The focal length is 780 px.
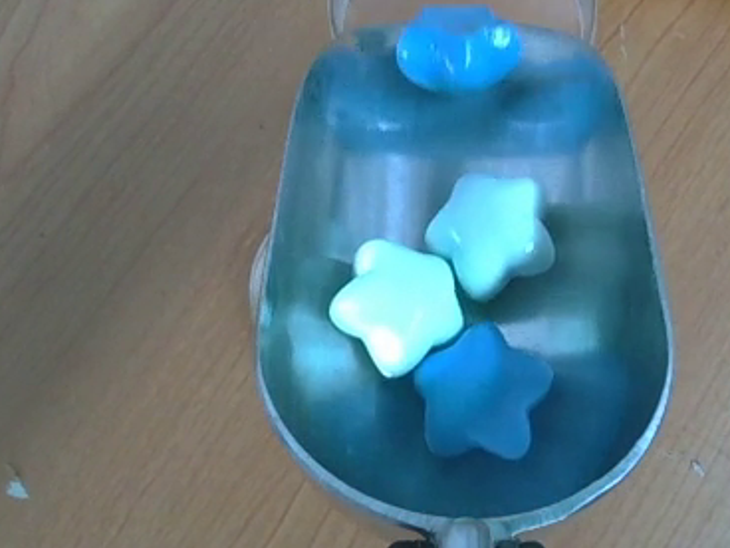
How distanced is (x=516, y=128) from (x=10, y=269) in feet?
0.764

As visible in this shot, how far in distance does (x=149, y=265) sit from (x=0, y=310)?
0.188 ft

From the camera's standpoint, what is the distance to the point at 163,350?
294 mm

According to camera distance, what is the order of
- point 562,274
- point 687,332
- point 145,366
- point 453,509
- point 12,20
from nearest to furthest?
point 453,509
point 562,274
point 687,332
point 145,366
point 12,20

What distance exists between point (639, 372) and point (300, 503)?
19.6 cm

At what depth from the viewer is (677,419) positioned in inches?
10.53

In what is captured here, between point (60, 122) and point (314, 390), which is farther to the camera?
point (60, 122)

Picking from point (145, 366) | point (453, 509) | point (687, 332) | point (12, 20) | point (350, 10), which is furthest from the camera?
point (12, 20)

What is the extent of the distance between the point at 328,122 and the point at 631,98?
190 millimetres

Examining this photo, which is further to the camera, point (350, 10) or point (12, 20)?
point (12, 20)

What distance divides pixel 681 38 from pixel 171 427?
241 mm

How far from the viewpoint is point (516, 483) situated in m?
0.104

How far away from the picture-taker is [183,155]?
306 mm

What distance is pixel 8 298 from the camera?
30.4cm

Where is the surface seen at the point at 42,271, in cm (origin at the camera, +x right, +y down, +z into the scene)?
(-11.9, -0.1, 30.5)

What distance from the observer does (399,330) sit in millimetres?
122

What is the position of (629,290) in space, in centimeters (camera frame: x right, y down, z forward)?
(4.0, 0.3, 11.4)

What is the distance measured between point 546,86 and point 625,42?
18.0 centimetres

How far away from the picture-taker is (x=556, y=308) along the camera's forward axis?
122 millimetres

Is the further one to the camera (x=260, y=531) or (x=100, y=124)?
(x=100, y=124)

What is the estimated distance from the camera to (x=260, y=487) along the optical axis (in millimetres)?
281

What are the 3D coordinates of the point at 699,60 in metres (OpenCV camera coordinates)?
(0.129, -0.082, 0.289)

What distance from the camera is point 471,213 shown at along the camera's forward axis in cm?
13.0
